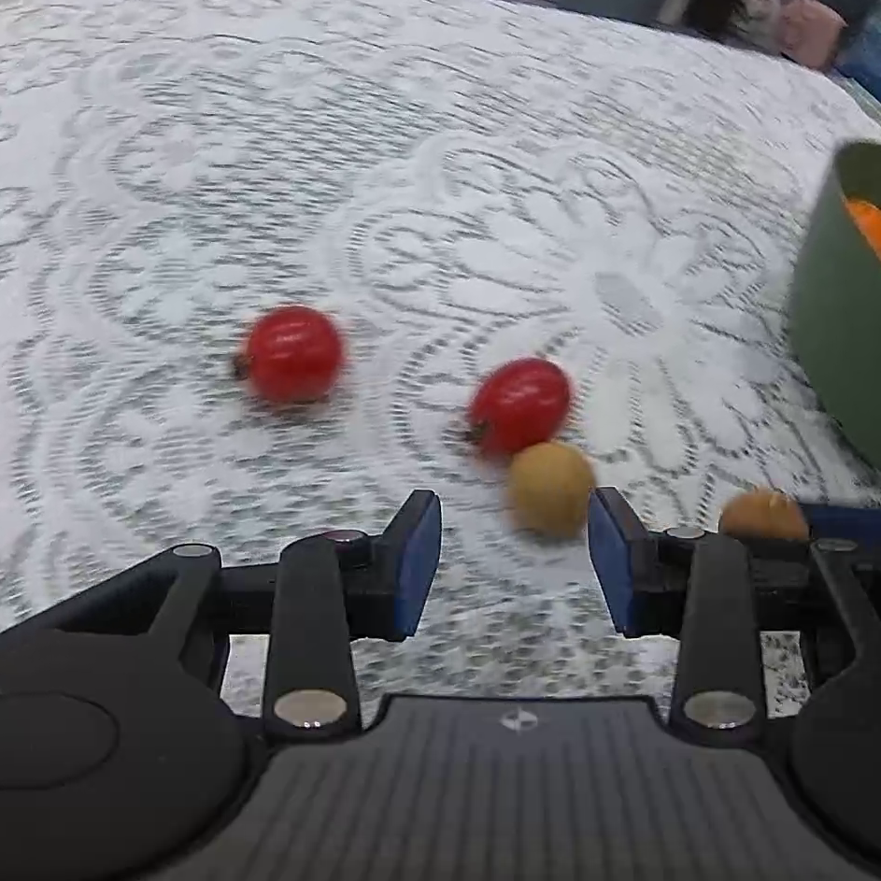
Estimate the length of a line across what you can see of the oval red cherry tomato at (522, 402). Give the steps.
Physical span ≈ 3.4 cm
Opposite edges: (469, 424), (569, 385)
Apparent span = sqrt((569 - 469)^2 + (424 - 385)^2) = 107 px
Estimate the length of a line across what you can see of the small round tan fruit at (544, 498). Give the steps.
Physical span ≈ 2.7 cm
Opposite edges: (536, 532), (560, 443)
Apparent span = sqrt((560 - 536)^2 + (532 - 443)^2) = 92 px
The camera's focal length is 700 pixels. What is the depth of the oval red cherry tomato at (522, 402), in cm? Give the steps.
Distance from the camera = focal length * physical span / apparent span = 700 * 3.4 / 107 = 22.2 cm
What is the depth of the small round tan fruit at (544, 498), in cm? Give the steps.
Distance from the camera = focal length * physical span / apparent span = 700 * 2.7 / 92 = 20.5 cm
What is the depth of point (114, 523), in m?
0.166
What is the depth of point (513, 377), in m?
0.215
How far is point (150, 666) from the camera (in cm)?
6.1
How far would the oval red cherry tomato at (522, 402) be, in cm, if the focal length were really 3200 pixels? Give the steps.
Distance from the camera = focal length * physical span / apparent span = 3200 * 3.4 / 107 = 101.7 cm
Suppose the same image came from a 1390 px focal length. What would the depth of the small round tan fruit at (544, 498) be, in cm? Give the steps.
Distance from the camera = focal length * physical span / apparent span = 1390 * 2.7 / 92 = 40.8 cm
